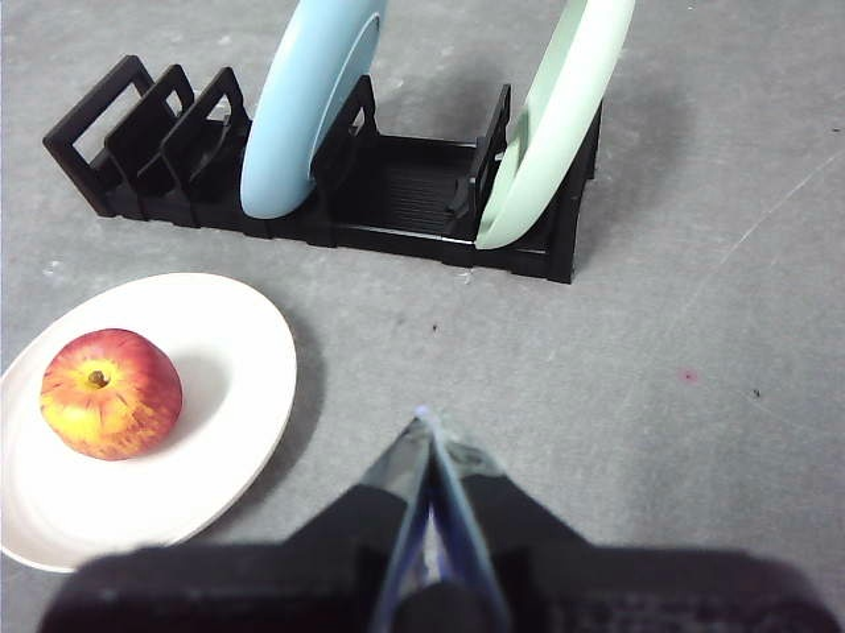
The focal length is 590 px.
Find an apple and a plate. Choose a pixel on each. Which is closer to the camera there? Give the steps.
Apple: pixel (110, 393), depth ~ 32.1 cm
Plate: pixel (223, 383), depth ~ 39.2 cm
Compare the depths: 32.1 < 39.2
Closer to the camera: apple
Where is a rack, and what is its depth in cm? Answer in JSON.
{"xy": [395, 197], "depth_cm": 47.6}
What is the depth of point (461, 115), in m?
0.539
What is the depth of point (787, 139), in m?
0.463
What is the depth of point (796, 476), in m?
0.316
